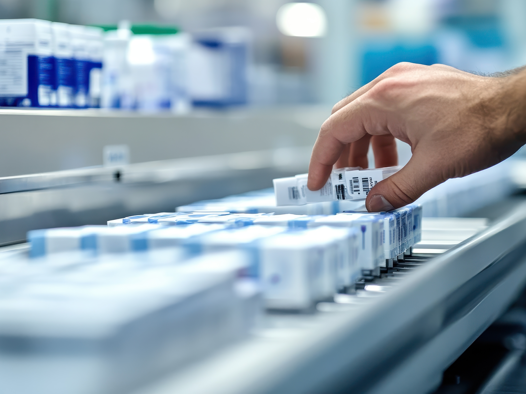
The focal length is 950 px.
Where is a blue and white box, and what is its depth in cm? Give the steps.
Pixel: (63, 65)
Endpoints: (61, 23), (65, 107)
Size in the image = √((65 - 61)² + (107 - 23)²) = 84 px
Actual size ≈ 12.0 cm
Depth = focal length × actual size / size in the image = 950 × 12.0 / 84 = 135.7 cm
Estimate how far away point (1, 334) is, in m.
0.77
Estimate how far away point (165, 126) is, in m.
1.64
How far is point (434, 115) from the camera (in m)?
1.15
